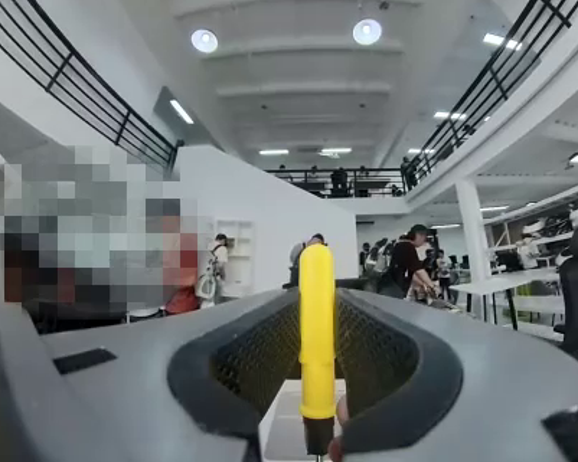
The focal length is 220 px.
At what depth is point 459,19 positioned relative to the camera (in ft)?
5.758

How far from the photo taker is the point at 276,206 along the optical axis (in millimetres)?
3914

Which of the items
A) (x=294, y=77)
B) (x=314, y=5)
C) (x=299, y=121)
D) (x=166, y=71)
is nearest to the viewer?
(x=314, y=5)

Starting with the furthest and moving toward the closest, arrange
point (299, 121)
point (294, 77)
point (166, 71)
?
point (299, 121) > point (294, 77) > point (166, 71)

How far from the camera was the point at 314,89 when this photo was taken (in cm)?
510.4

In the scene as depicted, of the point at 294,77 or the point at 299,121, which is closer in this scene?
the point at 294,77

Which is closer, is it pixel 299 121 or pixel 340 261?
pixel 340 261

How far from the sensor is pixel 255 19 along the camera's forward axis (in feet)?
10.661

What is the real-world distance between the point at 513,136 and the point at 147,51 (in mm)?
6102

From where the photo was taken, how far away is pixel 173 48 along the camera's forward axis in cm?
352.5

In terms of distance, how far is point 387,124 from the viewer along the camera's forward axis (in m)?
5.739

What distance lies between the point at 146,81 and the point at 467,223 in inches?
247.47

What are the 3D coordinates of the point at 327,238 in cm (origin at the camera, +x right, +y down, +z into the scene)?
(67.1, 13.5, 377.9)

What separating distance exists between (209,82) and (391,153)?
235.71 inches

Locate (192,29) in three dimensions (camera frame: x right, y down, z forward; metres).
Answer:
(-2.367, -4.280, 3.428)

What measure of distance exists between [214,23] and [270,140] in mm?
4538

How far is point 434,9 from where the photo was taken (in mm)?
2121

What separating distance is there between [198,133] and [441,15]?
24.972 ft

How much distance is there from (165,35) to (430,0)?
5.455 metres

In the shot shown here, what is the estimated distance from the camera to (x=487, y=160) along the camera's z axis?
6.562 feet

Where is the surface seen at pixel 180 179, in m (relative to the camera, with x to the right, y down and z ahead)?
(-2.234, -0.983, 4.226)

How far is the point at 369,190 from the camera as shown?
5588 mm

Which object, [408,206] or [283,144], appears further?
[283,144]
